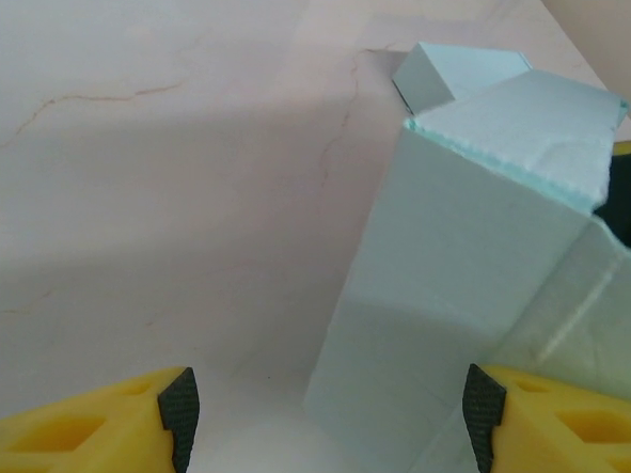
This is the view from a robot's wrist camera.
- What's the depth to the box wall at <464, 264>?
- approx. 8.7 cm
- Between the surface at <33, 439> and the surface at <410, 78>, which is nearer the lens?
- the surface at <33, 439>
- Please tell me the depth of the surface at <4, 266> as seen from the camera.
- approx. 17.6 cm
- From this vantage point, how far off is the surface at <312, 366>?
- approx. 21.2 cm
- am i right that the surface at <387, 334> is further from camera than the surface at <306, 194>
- nope
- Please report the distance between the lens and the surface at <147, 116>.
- approx. 23.9 cm
